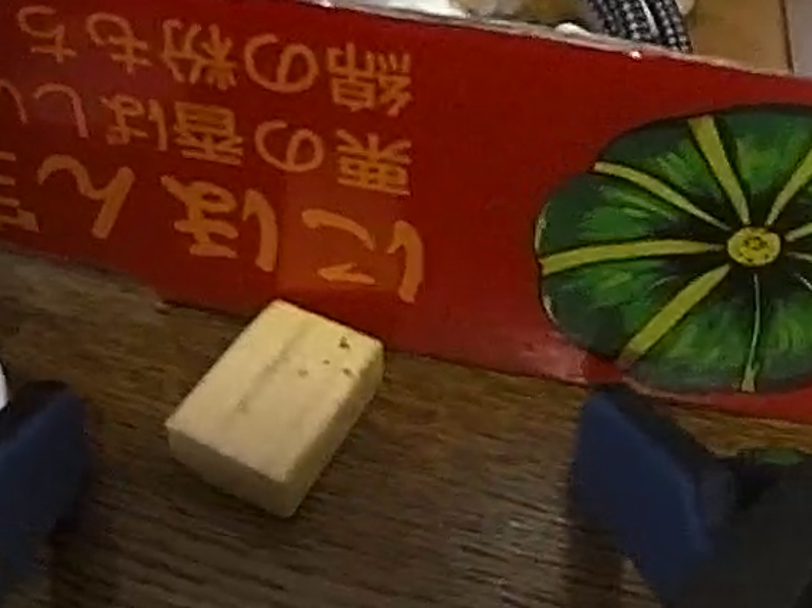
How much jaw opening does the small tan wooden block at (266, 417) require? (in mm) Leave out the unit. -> 23
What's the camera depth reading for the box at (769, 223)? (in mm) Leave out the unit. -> 139
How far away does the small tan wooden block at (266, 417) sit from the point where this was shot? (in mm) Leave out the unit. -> 158
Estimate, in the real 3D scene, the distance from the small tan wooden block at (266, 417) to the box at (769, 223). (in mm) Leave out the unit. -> 79
